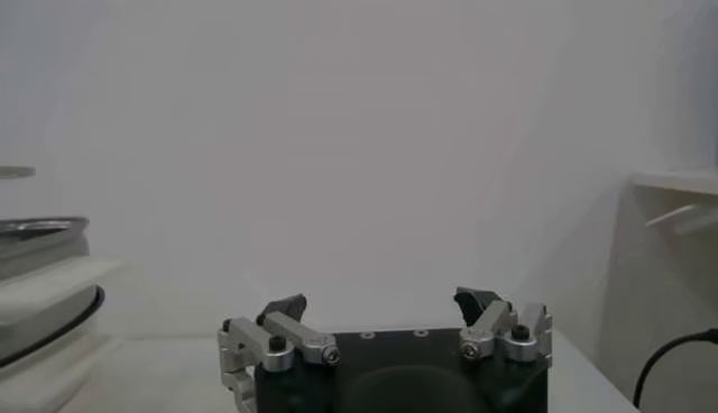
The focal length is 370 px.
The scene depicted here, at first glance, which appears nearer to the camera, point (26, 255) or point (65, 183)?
point (26, 255)

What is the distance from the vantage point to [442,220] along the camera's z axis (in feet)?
1.894

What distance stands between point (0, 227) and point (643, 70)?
2.778 ft

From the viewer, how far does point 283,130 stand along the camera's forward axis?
54.6 centimetres

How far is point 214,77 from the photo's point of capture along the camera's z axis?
53.1cm

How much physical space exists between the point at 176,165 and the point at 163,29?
0.190 meters

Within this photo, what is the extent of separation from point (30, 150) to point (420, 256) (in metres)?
0.601

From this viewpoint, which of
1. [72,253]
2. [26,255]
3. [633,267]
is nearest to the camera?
[26,255]

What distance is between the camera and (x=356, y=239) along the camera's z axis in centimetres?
57.8

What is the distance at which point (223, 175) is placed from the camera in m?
0.555

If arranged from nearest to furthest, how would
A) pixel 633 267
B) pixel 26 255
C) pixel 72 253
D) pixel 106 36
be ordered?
pixel 26 255 → pixel 72 253 → pixel 106 36 → pixel 633 267

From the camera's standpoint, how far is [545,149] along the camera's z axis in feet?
1.845

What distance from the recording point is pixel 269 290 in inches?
23.16

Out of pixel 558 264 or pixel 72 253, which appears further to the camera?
pixel 558 264

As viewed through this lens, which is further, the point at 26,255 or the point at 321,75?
the point at 321,75

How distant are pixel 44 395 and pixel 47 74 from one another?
18.84 inches

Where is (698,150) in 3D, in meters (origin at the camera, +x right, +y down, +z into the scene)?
(0.518, -0.093, 0.570)

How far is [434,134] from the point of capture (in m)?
0.553

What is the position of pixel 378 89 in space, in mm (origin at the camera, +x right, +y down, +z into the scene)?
(22, -176, 539)

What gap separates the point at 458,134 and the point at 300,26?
0.275m

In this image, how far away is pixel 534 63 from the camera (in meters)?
0.539

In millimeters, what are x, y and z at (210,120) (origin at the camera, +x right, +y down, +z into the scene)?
(-223, -132, 541)

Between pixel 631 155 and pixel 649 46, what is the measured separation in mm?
157
